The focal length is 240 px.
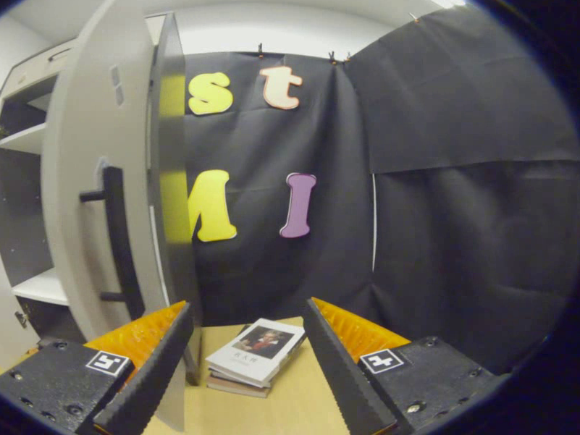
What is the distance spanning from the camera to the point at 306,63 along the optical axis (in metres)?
0.364

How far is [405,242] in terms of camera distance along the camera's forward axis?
1.232 feet

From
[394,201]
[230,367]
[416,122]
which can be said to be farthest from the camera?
[394,201]

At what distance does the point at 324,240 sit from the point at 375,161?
18.9 cm

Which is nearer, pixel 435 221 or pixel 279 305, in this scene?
pixel 435 221

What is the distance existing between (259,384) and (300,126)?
0.428 m

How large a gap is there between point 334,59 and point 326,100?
5.10 inches

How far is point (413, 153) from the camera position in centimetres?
32.1

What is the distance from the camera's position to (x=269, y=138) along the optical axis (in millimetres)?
370

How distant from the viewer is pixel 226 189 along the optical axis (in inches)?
14.15

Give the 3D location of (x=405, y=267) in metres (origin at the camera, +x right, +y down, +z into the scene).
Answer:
(0.216, 0.101, 0.380)

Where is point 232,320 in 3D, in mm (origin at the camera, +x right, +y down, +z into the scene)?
(-101, 227, 398)

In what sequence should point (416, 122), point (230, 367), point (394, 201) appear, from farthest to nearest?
point (394, 201) → point (416, 122) → point (230, 367)

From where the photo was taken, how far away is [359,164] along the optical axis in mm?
407

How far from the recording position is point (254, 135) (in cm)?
36.2

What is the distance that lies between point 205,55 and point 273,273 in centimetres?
48.5

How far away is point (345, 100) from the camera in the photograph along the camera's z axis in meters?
0.386

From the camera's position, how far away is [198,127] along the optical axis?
13.08 inches

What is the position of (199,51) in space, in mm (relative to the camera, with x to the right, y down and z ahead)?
(-146, -360, 303)

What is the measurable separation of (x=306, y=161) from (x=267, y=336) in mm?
313

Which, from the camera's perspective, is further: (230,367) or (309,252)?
(309,252)

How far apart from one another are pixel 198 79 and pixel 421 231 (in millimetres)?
479

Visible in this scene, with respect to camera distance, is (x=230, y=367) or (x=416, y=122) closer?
(x=230, y=367)
